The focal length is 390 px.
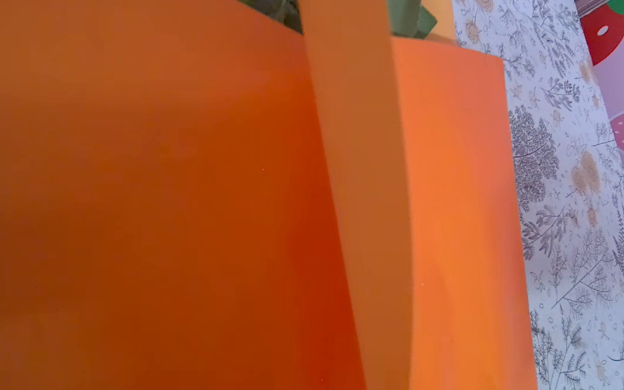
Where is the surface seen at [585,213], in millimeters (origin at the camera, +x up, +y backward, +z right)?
(-18, -357, 283)

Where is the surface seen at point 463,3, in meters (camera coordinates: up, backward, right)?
(0.153, -0.322, 0.130)

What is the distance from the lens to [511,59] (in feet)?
1.15

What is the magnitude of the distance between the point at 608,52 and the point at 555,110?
0.824 ft

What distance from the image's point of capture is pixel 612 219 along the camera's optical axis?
390 millimetres

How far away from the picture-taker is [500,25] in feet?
1.16

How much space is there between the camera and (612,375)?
0.31 m

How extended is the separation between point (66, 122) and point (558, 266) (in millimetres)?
343

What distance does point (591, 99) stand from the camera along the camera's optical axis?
1.452ft

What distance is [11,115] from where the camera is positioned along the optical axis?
0.10 metres

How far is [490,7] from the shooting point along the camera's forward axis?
0.35 meters

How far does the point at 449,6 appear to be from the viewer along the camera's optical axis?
29.3 cm

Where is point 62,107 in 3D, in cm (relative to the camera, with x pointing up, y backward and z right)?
(1.9, -10.9, -5.8)

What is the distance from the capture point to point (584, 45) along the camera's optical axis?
47.0cm
